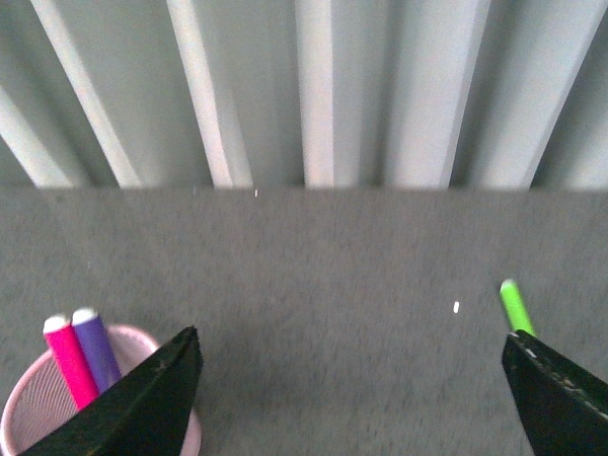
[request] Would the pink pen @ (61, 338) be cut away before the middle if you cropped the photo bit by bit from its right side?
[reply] no
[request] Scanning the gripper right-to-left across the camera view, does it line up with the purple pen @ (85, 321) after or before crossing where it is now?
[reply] after
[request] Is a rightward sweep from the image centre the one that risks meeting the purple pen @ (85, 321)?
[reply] no
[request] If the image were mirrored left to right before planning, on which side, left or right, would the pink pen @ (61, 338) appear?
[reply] right
